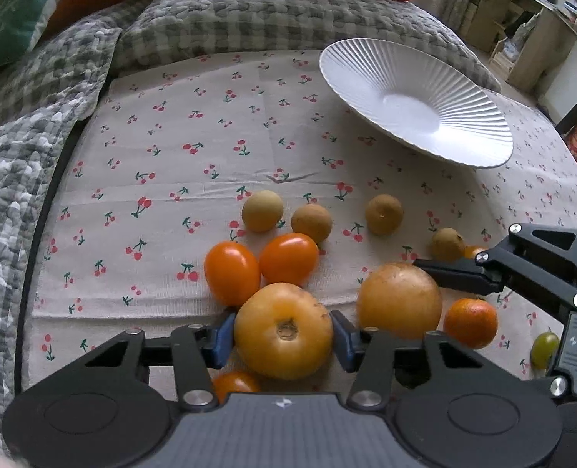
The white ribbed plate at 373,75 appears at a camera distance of 271 mm.
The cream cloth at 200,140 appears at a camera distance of 230 mm.
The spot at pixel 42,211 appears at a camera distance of 177 mm.
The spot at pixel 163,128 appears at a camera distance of 236 mm.
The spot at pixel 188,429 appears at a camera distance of 47 mm.
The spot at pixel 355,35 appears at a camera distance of 307 mm.
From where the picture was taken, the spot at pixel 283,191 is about 211 mm away.
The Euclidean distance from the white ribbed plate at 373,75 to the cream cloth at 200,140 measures 198 mm.
